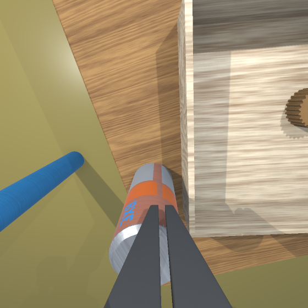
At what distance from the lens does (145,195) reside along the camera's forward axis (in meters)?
0.15

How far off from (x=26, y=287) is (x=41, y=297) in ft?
0.39

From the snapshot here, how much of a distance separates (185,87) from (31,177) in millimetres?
615

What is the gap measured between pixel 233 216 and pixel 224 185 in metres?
0.04

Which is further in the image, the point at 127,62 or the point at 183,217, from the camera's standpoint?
the point at 183,217

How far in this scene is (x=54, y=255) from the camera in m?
1.09

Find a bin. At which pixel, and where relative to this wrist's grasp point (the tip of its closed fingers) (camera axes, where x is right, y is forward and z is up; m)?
(242,116), offset (0.103, 0.098, 0.082)

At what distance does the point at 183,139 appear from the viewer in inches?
7.94

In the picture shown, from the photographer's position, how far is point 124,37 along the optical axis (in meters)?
0.20

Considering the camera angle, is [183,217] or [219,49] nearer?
[219,49]

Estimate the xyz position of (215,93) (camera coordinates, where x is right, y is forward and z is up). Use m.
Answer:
(0.074, 0.215, 0.072)

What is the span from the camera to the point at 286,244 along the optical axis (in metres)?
0.27

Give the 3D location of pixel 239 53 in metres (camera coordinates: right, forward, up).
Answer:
(0.097, 0.203, 0.113)

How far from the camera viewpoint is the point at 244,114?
0.22 m

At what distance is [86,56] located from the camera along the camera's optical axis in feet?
0.69

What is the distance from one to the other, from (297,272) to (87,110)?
149.9 centimetres

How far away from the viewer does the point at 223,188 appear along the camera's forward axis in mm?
247

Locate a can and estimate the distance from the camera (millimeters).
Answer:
(135, 210), 135 millimeters
